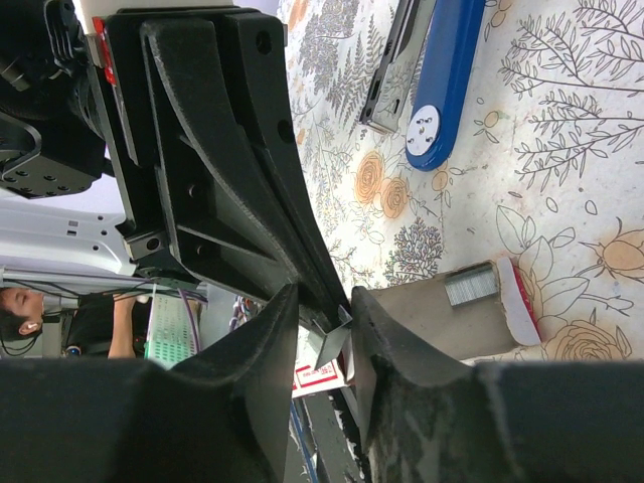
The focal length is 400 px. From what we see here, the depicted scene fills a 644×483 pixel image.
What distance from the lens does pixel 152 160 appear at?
0.148 m

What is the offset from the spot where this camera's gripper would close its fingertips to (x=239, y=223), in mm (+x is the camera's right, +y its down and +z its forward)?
(-33, -27, 8)

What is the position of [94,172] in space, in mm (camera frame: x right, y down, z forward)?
(-138, -44, 233)

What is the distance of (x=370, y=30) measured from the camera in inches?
12.50

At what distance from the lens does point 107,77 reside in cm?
13.4

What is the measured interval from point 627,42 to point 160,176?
0.586 feet

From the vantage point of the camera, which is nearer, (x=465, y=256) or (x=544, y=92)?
(x=544, y=92)

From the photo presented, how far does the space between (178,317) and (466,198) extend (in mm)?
809

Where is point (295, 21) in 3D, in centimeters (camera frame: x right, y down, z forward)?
(-4.0, -29.8, 51.9)

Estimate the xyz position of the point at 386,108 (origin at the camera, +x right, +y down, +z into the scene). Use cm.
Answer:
(3.2, -7.1, 20.3)

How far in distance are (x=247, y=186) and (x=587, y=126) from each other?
12.8cm

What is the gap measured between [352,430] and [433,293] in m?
0.138

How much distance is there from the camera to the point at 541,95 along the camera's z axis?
0.165 m

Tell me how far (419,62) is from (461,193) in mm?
101

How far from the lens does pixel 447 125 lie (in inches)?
8.22

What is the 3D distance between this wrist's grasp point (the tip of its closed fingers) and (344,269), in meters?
0.157

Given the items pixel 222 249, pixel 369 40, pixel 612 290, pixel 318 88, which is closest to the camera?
pixel 612 290

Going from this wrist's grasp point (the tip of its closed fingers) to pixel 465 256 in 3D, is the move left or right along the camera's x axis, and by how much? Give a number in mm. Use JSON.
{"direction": "right", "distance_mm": 69}

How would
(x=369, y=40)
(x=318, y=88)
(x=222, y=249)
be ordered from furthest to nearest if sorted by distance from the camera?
(x=318, y=88) > (x=369, y=40) > (x=222, y=249)

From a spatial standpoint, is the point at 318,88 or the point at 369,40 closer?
the point at 369,40

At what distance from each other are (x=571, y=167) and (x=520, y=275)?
0.046 meters

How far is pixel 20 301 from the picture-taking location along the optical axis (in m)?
0.742

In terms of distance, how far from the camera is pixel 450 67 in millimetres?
207

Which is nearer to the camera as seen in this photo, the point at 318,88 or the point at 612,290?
the point at 612,290

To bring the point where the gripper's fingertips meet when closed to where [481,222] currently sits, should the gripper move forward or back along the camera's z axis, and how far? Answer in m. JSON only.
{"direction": "forward", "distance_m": 0.038}

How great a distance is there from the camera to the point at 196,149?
13.4cm

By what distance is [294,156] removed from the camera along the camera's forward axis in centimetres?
15.5
